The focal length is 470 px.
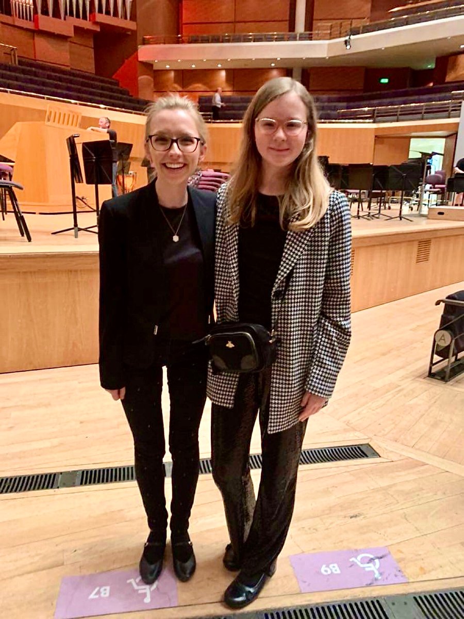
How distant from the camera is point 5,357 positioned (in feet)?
8.24

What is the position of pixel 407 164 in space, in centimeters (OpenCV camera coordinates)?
(222, -183, 590)

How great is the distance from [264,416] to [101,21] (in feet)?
49.6

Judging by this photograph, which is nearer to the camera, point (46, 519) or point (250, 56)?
point (46, 519)

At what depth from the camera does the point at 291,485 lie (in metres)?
1.13

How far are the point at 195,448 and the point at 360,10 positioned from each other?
16.4 metres

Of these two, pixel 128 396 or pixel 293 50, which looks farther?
pixel 293 50

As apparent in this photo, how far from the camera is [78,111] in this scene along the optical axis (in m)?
9.02

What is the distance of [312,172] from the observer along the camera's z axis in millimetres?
971

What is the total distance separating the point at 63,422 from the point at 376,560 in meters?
1.38

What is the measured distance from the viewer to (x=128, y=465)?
1.75 meters

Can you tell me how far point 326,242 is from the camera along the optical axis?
3.17 ft

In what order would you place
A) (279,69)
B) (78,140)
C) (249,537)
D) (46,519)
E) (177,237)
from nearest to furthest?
(177,237), (249,537), (46,519), (78,140), (279,69)

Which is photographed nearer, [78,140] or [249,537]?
[249,537]

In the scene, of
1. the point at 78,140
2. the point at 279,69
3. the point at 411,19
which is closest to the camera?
the point at 78,140

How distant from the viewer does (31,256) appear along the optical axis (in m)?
2.43

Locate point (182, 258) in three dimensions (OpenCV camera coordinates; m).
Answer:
(-0.11, -0.11, 1.00)

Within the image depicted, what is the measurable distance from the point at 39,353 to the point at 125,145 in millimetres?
2063

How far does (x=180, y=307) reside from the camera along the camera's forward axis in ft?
3.41

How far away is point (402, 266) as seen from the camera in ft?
14.7

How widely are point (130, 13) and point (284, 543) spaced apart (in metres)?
16.0

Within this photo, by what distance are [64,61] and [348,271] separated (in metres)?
13.9

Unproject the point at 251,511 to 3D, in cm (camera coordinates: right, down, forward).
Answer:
(5, 54, 124)
